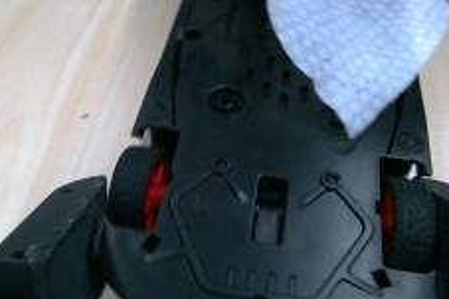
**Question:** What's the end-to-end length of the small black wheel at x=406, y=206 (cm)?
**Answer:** Roughly 1.7 cm

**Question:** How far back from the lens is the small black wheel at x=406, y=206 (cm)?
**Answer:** Roughly 8.0 cm

